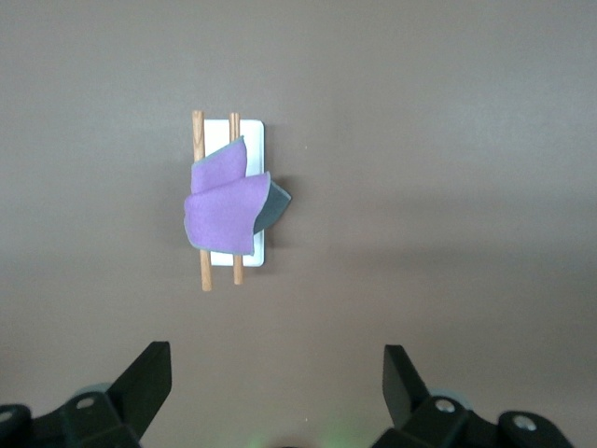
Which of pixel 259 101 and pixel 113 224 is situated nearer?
pixel 259 101

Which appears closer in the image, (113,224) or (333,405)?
(113,224)

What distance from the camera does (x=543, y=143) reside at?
0.57m

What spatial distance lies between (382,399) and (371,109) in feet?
1.68

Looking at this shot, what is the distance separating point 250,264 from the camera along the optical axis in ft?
2.02

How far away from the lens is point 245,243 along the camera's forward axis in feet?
1.64

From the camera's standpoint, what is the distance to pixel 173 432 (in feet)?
2.27

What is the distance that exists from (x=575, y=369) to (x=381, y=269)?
0.39 meters

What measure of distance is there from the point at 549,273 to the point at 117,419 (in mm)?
694

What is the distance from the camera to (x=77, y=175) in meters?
0.60

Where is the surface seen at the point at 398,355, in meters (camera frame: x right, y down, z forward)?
(0.037, 0.048, 0.137)

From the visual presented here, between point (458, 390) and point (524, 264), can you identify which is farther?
point (458, 390)

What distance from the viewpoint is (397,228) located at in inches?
23.73

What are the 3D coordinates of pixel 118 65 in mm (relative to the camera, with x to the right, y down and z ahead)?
(-290, -258, 570)

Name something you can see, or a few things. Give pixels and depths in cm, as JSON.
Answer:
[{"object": "rack", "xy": [254, 133], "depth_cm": 57.3}, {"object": "towel", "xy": [222, 208], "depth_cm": 48.1}]

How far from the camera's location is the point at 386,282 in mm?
621

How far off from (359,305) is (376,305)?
0.03 m

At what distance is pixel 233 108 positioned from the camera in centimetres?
57.7
